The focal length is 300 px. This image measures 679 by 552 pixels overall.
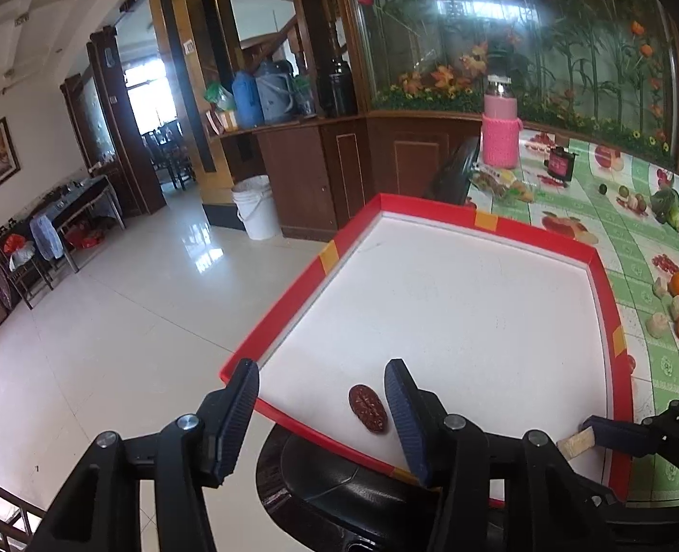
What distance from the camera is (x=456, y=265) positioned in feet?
0.859

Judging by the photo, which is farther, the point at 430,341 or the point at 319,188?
the point at 319,188

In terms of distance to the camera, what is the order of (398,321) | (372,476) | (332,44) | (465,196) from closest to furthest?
(372,476) < (398,321) < (465,196) < (332,44)

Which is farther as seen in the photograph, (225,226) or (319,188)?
(225,226)

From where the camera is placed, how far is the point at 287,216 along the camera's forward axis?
1810mm

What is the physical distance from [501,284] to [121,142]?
12.087 feet

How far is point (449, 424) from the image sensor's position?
74 mm

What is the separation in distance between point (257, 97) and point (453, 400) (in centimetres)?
170.1

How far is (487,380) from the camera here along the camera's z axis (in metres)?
0.168

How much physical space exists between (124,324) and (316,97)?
1.701m

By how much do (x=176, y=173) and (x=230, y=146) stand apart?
2.384 m

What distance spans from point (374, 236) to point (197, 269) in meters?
1.761

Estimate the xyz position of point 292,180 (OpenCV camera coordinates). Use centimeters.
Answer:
(-26.3, -54.4, 160.8)

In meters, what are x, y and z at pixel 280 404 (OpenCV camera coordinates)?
(-0.036, 0.080, 0.170)

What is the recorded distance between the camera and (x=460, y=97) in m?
1.144

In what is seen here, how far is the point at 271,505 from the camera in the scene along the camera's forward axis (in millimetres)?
143

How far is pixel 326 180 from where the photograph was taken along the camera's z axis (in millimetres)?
1512

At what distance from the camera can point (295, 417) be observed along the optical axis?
163 mm

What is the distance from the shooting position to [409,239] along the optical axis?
300mm

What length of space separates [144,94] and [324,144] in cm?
396.5

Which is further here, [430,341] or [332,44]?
[332,44]

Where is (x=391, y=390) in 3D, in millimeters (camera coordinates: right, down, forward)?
(21, 45, 109)

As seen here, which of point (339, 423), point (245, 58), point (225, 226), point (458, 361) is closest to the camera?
point (339, 423)
